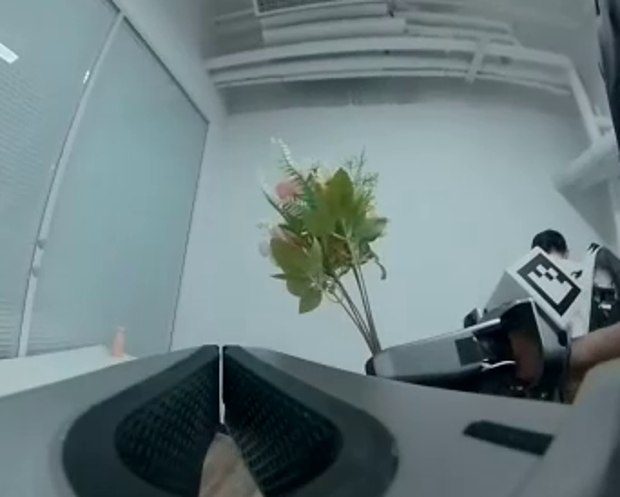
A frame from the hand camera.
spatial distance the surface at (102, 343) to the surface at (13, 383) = 60.5cm.
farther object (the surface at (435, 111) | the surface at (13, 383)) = The surface at (435, 111).
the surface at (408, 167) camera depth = 202.1cm.
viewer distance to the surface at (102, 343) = 103.6cm.
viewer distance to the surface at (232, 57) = 167.2cm.
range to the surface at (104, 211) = 98.1cm.
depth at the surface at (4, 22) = 32.4cm.
